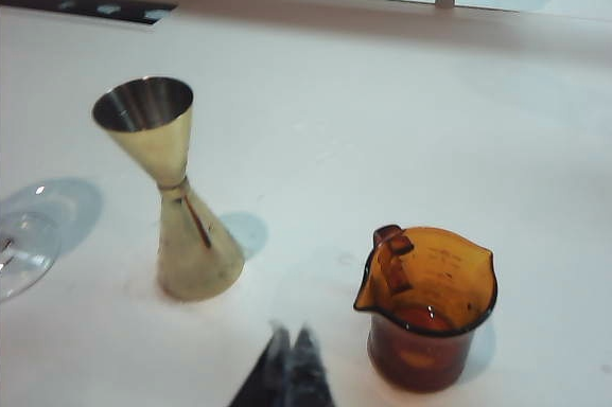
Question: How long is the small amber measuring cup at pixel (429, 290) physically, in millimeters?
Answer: It's 78 millimeters long.

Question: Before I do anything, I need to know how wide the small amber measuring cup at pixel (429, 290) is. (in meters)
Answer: About 0.051 meters across.

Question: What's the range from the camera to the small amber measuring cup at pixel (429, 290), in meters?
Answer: I'd estimate 0.257 meters.

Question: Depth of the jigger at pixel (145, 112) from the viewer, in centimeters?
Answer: The depth is 22.0 centimeters.

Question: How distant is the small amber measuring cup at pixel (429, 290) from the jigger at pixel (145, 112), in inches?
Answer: 6.6 inches

